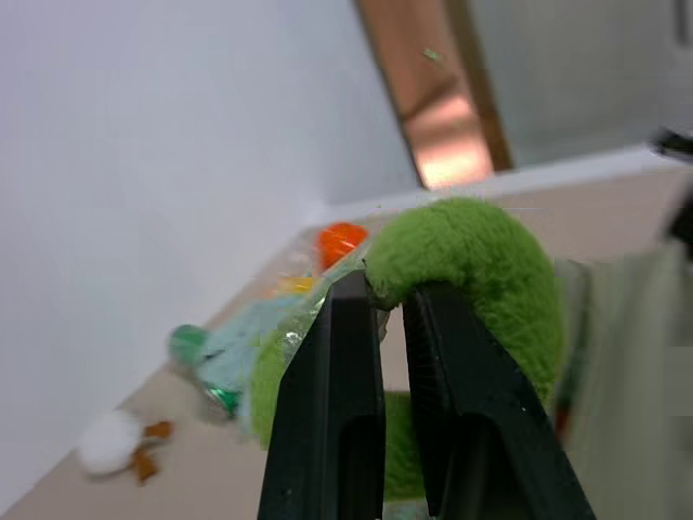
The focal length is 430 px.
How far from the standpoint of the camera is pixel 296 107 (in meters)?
0.862

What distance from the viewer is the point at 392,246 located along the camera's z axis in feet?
0.293

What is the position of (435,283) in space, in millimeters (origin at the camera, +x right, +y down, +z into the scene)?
(17, 4, 84)

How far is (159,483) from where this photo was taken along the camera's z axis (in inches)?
15.61

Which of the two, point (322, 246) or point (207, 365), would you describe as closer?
point (207, 365)

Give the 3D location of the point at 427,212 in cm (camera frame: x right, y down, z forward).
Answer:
(1.7, -1.0, 9.1)

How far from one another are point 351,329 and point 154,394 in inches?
21.45

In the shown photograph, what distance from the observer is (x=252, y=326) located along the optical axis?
451mm

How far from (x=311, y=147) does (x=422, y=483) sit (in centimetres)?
86.3

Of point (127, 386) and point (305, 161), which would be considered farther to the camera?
point (305, 161)

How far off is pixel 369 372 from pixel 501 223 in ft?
0.157

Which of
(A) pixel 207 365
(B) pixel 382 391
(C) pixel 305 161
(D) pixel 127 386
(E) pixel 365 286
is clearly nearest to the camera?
(B) pixel 382 391

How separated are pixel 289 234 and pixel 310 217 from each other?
0.068 m

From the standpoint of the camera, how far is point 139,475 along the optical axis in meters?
0.407

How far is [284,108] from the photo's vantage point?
841 mm

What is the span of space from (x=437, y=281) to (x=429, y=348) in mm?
18

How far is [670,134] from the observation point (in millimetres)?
226

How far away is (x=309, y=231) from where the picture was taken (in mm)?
869

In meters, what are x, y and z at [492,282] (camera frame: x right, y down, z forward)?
(0.030, 0.004, 0.088)

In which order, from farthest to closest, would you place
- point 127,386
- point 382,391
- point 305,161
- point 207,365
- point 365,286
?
point 305,161, point 127,386, point 207,365, point 365,286, point 382,391

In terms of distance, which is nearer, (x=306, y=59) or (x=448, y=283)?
(x=448, y=283)

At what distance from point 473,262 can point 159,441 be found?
0.461 m

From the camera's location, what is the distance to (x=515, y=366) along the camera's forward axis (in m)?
0.066
